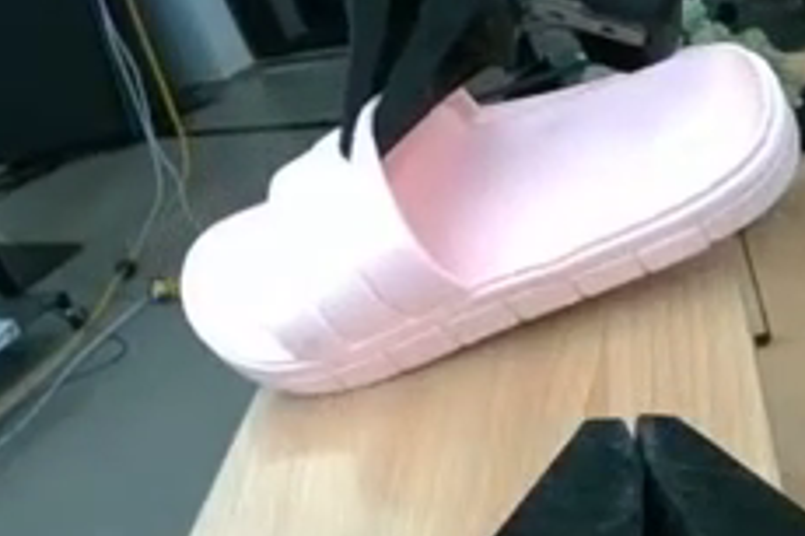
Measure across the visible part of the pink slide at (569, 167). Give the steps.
True size ≈ 24.5 cm
Edge pixels: (189, 319), (778, 85)
Apparent size = sqrt((778 - 189)^2 + (319 - 85)^2) = 634 px
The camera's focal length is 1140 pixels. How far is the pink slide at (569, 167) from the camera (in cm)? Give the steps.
Depth = focal length * true size / apparent size = 1140 * 24.5 / 634 = 44.1 cm
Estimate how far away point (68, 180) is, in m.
4.679
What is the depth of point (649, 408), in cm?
35.5
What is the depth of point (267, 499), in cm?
39.1
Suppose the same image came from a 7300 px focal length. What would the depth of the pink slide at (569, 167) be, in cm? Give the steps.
Depth = focal length * true size / apparent size = 7300 * 24.5 / 634 = 282.1 cm
